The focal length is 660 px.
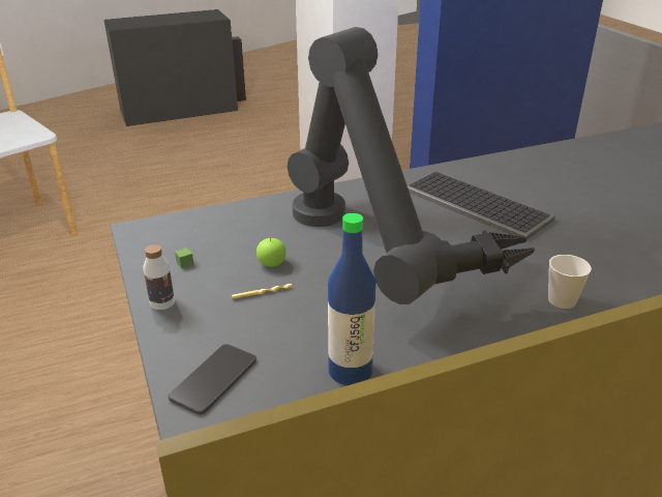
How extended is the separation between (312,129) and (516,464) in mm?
854

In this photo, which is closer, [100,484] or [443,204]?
[443,204]

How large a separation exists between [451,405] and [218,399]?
18.78 inches

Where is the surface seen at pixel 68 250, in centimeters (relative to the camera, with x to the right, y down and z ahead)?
(-109.9, 0.7, 275.4)

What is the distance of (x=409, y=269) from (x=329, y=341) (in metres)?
0.186

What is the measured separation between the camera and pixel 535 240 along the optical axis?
149.2cm

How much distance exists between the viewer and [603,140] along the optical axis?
77.88 inches

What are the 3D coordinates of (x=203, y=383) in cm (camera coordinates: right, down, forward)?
(-21.3, 22.5, 109.7)

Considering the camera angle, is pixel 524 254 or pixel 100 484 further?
pixel 100 484

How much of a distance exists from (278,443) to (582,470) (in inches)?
19.43

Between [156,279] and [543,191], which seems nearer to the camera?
[156,279]

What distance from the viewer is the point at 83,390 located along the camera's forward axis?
2.055 metres

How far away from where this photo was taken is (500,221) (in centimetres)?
153.4

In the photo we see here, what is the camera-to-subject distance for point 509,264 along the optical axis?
1215 millimetres

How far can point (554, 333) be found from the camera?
744 mm

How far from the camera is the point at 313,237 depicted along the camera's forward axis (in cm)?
150.8

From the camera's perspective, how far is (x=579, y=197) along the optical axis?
1.669 m
